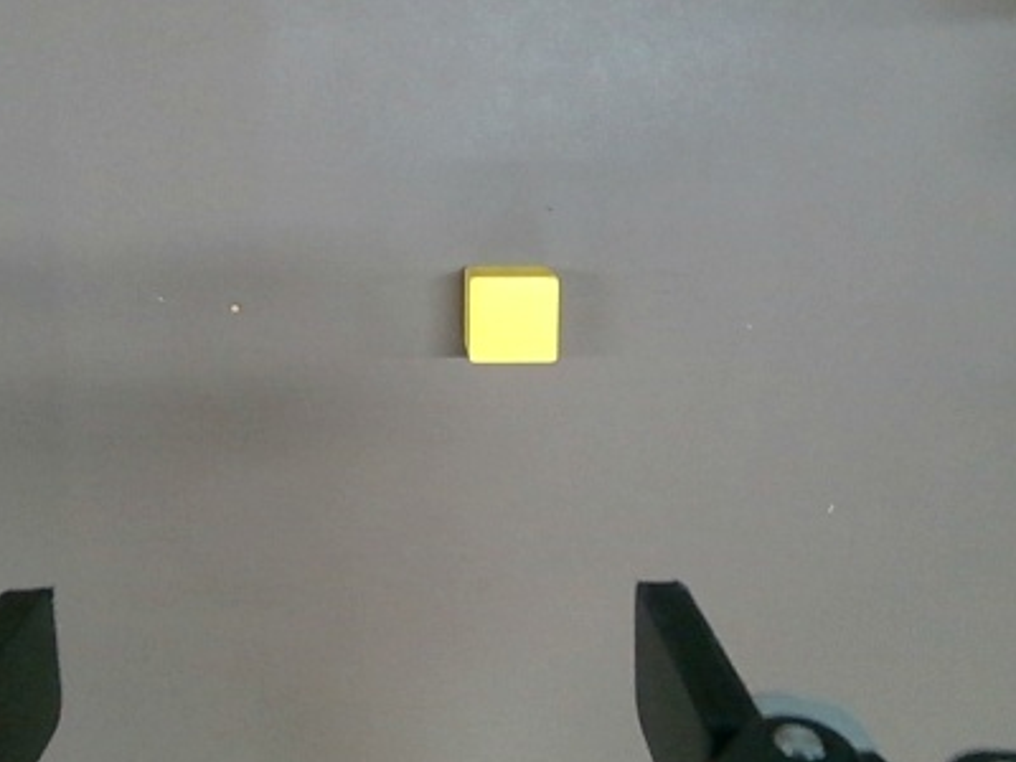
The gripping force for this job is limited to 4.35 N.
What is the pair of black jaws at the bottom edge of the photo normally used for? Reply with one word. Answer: Gripping
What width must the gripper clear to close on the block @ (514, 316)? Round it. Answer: Roughly 5 centimeters.
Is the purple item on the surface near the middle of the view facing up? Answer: It's yellow, not purple.
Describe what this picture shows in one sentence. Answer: A yellow block sits on a plain grey surface, with the dark fingers of a gripper visible along the bottom edge.
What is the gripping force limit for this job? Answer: The gripping force limit is 4.35 N.
